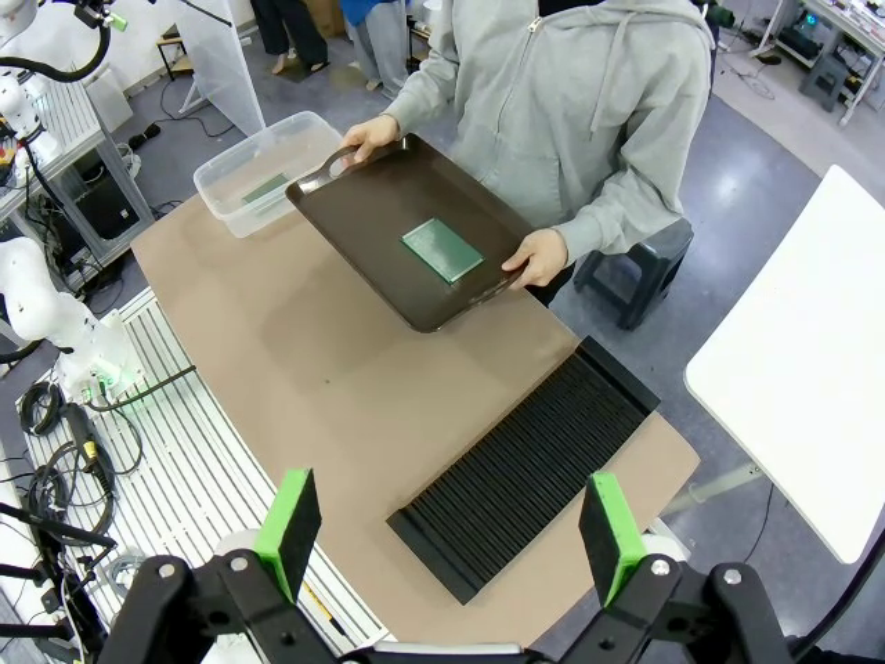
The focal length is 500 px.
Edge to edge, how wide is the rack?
0.178 m

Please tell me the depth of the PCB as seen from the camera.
0.787 m

